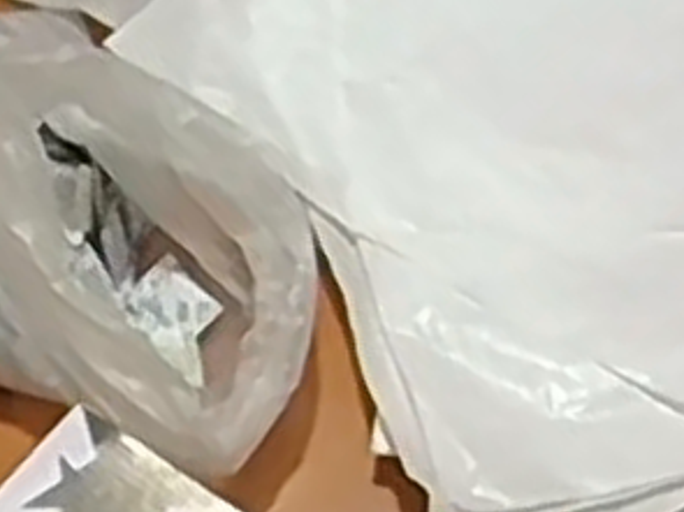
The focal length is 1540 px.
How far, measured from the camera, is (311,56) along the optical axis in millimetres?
747

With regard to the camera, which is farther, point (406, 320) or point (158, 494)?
point (406, 320)

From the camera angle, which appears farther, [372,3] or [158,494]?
[372,3]

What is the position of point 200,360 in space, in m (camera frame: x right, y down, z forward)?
(-0.062, 0.046, 0.684)

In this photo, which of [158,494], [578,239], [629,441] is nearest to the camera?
[158,494]

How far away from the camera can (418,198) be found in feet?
2.342

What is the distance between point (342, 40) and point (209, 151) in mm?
124

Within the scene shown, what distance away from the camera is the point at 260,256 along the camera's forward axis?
2.149 ft

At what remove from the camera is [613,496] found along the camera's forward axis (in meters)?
0.624

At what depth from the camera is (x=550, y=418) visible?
0.643m

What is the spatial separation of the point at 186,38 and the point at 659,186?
23.3 centimetres

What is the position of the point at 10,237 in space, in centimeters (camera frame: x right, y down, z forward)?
(-12.9, -0.7, 60.7)

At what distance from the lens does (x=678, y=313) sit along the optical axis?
0.670 metres

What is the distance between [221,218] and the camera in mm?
667

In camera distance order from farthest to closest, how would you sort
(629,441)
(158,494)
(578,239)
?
(578,239) → (629,441) → (158,494)

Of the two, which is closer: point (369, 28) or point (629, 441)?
point (629, 441)

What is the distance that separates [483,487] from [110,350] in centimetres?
16.0

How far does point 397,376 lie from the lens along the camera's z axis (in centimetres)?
65.6

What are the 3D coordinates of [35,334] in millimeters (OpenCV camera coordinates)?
(-123, 32, 624)

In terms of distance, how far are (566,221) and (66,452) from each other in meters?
0.264

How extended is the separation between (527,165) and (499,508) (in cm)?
18.1

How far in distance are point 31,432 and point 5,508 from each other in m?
0.122

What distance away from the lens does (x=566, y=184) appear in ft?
2.350
